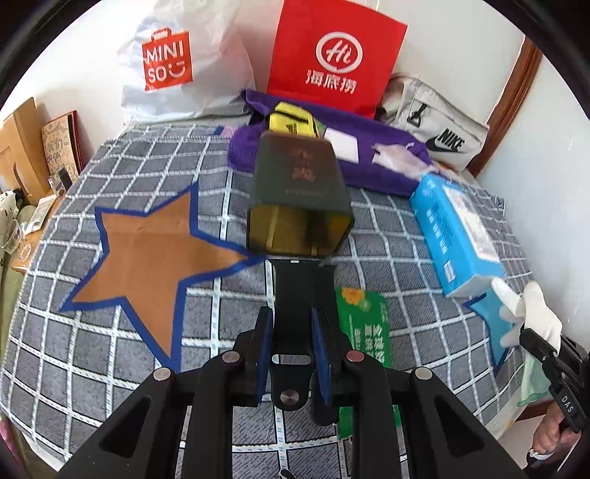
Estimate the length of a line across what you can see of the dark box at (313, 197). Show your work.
True size ≈ 7.6 cm
Opposite edges: (250, 191), (349, 201)
Apparent size = √((349 − 250)² + (201 − 191)²) = 100 px
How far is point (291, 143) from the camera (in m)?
0.203
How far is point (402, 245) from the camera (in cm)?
24.3
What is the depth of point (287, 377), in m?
0.110
